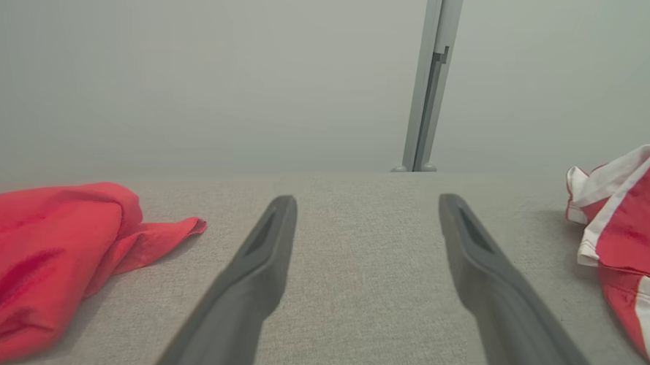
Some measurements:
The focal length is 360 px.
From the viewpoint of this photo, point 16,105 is 62 centimetres away.
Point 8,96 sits 61 centimetres from the camera.
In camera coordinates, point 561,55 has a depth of 71 centimetres.
